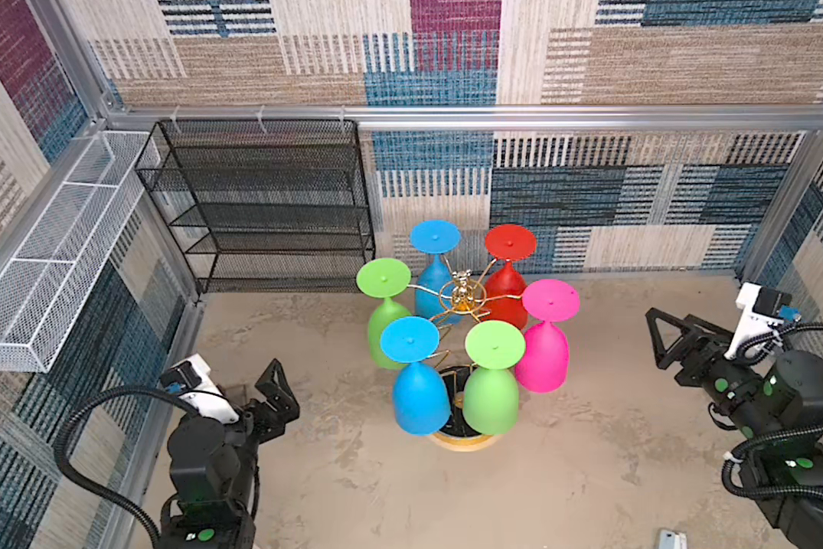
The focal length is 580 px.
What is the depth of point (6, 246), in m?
0.730
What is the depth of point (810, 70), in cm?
92.8
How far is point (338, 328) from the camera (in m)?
1.150
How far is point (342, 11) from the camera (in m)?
0.839
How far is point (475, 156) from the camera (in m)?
1.048
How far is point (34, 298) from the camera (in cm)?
73.8
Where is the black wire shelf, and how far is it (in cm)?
(253, 206), 111.3 cm
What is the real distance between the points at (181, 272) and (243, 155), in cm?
34.2
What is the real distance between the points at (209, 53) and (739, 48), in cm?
81.3
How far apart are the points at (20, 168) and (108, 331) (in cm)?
28.7
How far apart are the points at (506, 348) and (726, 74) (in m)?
0.607
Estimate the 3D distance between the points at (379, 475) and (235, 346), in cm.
40.6
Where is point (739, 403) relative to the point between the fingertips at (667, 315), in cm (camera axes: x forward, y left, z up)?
-10.2, -4.3, -10.5
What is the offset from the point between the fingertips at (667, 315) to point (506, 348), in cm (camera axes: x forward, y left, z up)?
-3.7, 21.7, -4.3
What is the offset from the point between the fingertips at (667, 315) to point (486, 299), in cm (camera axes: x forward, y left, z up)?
3.2, 23.8, 2.2
